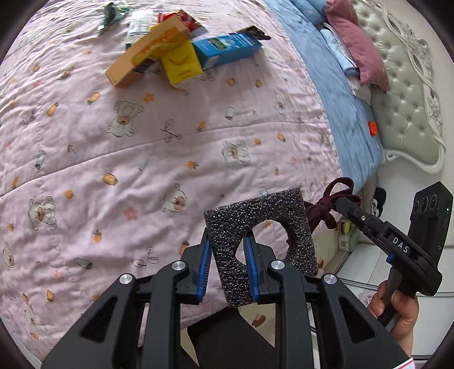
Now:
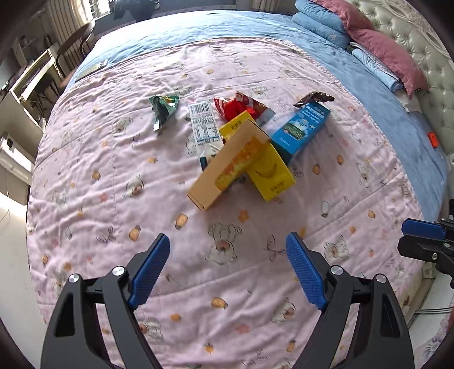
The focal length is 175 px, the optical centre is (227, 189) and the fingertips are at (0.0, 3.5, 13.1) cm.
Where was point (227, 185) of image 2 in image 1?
[140, 61]
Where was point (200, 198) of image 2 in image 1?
[115, 73]
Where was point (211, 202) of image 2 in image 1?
[122, 76]
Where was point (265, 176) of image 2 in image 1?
[176, 63]
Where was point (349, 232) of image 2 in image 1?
[253, 142]
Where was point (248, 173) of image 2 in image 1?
[162, 60]
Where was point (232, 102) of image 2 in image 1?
[171, 14]
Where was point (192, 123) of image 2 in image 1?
[131, 23]
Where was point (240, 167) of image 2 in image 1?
[155, 47]
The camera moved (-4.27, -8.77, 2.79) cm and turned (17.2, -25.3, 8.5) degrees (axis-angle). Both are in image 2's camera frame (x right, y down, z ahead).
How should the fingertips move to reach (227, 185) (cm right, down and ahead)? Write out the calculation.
Match in image 1: (140, 61)
Lens distortion: too large to triangulate
Depth ≈ 20.6 cm
Right of the camera = (x - centre x) * depth / focal length = (227 - 227) * 20.6 / 175 = 0.0 cm
Down from the camera = (y - centre y) * depth / focal length = (185 - 189) * 20.6 / 175 = -0.5 cm
From the fingertips = (right, down, depth) - fingertips = (0.0, -0.5, 20.6) - (0.0, 3.5, 13.1) = (0.0, -4.0, 7.5) cm
Between the fingers? no
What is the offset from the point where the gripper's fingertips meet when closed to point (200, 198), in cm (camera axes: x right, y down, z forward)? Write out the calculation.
Match in image 1: (115, 73)
Lens distortion: too large to triangulate
Depth ≈ 22.1 cm
Right of the camera = (x - centre x) * depth / focal length = (200 - 227) * 22.1 / 175 = -3.4 cm
Down from the camera = (y - centre y) * depth / focal length = (198 - 189) * 22.1 / 175 = 1.1 cm
From the fingertips = (right, down, depth) - fingertips = (-3.4, 1.1, 22.1) - (0.0, 3.5, 13.1) = (-3.4, -2.4, 9.0) cm
Between the fingers? no
